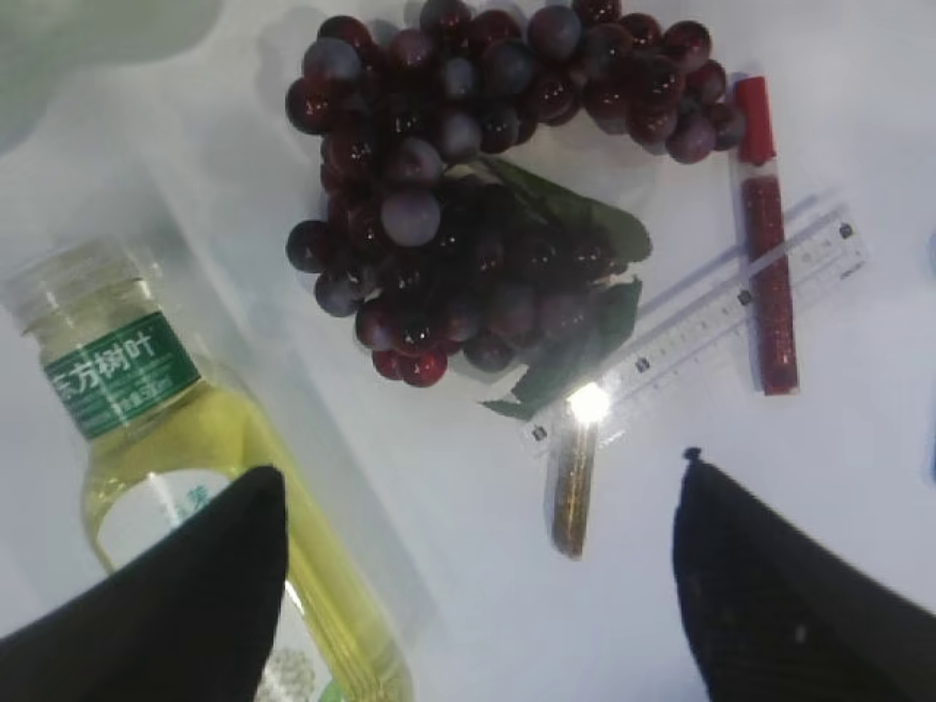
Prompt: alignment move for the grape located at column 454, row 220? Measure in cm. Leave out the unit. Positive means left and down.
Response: (0.8, -2.1)

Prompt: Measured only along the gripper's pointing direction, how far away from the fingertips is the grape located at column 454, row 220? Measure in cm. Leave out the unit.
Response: 13.1

